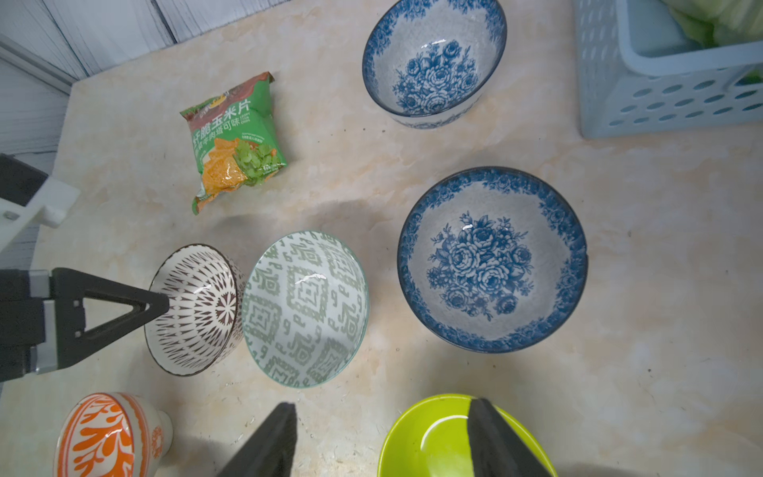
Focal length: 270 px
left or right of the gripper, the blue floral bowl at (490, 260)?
The answer is right.

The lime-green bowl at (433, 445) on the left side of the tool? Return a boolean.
False

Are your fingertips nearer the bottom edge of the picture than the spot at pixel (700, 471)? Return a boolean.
False.

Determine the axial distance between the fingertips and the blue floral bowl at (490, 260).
Looks like 13.5 centimeters.

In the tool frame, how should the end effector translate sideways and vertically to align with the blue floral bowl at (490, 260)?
Move the gripper 9.3 centimeters right and 2.0 centimeters down.

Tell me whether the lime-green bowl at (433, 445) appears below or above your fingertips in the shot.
In the shot, the lime-green bowl at (433, 445) is below the fingertips.

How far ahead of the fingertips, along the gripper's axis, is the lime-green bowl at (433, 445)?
Around 6.2 centimeters forward.

